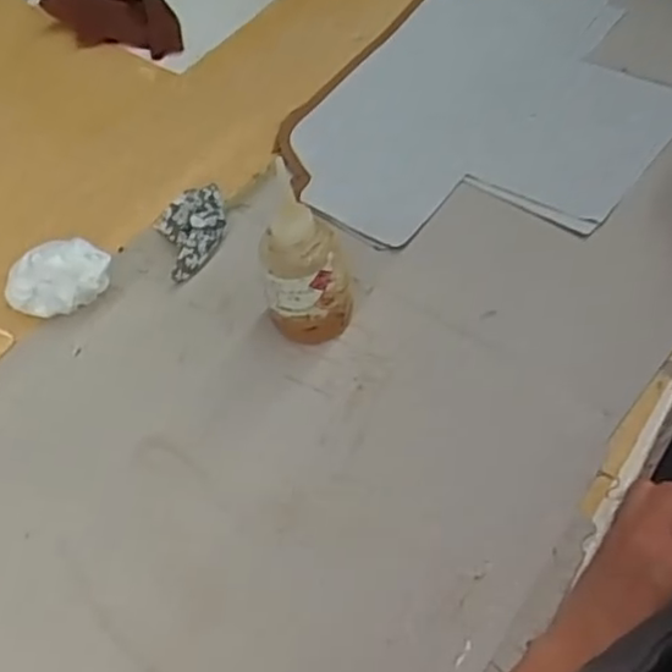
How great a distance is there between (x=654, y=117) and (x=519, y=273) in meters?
0.217

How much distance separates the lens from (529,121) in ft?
2.278

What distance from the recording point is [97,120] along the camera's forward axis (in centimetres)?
76.3

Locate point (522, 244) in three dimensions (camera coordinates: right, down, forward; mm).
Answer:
(152, -75, 620)

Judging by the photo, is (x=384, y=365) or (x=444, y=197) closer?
(x=384, y=365)

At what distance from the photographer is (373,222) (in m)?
0.646

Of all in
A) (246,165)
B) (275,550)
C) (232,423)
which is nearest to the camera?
(275,550)

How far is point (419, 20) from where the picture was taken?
77.6cm

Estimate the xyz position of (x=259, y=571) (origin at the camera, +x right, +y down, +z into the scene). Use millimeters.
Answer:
(-50, 154, 506)

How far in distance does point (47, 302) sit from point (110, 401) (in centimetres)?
9.6

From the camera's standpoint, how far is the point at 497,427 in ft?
1.785

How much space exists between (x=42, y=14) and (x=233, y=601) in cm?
68.5

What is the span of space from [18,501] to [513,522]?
0.344 m

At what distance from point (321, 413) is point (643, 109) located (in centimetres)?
41.5

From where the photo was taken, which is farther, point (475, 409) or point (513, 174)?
point (513, 174)

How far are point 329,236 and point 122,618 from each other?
0.943 ft

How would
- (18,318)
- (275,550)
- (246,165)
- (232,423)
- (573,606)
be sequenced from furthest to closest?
1. (246,165)
2. (18,318)
3. (232,423)
4. (275,550)
5. (573,606)

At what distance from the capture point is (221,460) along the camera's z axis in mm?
551

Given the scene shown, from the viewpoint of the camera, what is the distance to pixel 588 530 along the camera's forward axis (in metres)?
0.493

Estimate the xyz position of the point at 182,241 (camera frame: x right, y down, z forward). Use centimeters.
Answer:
(-13.1, -8.1, 64.4)

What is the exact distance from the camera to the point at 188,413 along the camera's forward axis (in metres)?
0.572

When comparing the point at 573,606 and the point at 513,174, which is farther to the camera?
the point at 513,174

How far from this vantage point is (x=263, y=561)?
509 mm
